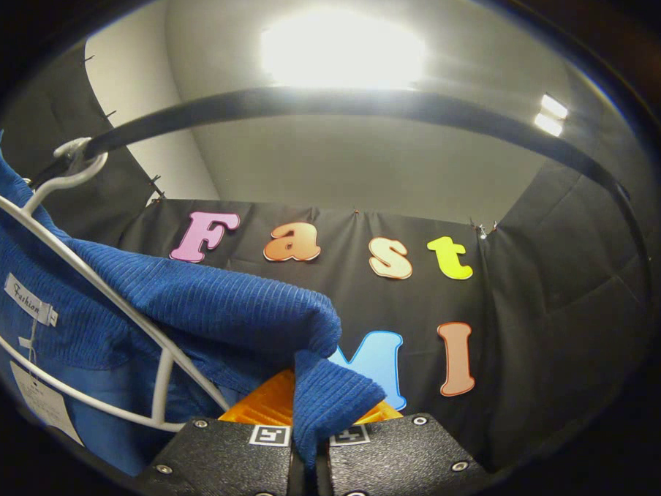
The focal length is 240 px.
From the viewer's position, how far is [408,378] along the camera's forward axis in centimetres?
51.4

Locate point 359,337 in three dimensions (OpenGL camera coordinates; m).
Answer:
(0.086, -0.286, -0.617)

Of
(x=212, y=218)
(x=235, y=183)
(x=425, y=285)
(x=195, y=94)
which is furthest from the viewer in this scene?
(x=235, y=183)

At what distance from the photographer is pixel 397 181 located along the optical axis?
238.2 centimetres

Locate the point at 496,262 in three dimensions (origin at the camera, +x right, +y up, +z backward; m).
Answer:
(0.704, -0.064, -0.810)

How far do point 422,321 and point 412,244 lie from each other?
1.358ft

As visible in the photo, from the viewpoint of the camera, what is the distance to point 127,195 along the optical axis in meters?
0.873

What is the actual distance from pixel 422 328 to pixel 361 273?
31.0 cm

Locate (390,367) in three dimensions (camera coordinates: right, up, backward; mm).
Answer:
(169, -358, -537)

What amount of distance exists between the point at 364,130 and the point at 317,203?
1.215 meters

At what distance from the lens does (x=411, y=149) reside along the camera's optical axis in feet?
6.465

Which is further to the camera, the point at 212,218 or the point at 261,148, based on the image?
the point at 261,148

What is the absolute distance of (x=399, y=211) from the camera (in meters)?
2.797

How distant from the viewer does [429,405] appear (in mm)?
451

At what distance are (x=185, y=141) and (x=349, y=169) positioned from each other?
1798 mm

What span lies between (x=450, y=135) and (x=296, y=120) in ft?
4.628

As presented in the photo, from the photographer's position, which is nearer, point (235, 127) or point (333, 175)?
point (235, 127)

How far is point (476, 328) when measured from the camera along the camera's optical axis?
2.092ft

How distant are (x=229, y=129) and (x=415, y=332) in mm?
2401

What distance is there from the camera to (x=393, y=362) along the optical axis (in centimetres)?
55.0

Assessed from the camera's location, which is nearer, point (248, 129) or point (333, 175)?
point (248, 129)

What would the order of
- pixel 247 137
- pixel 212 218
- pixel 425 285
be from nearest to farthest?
1. pixel 425 285
2. pixel 212 218
3. pixel 247 137

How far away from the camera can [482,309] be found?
69.7 cm
